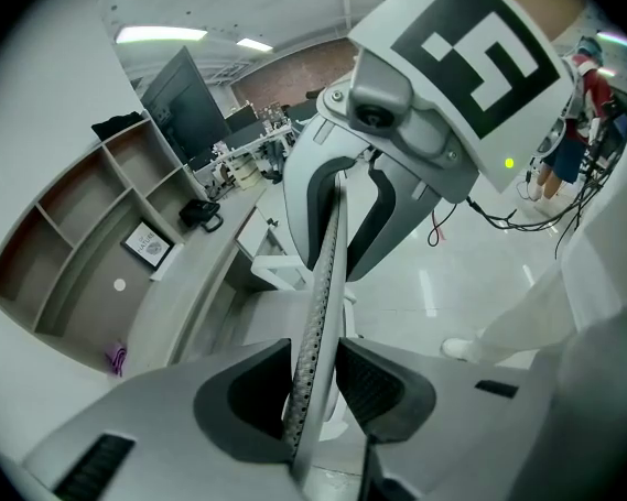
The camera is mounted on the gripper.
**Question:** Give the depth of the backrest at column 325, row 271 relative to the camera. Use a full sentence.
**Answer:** From the lens, the backrest at column 325, row 271 is about 11.8 cm away.

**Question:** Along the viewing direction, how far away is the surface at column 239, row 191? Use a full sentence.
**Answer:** The distance from the camera to the surface at column 239, row 191 is 302.7 cm.

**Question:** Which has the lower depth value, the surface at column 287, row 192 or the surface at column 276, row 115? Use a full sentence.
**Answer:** Between the surface at column 287, row 192 and the surface at column 276, row 115, the lens is nearest to the surface at column 287, row 192.

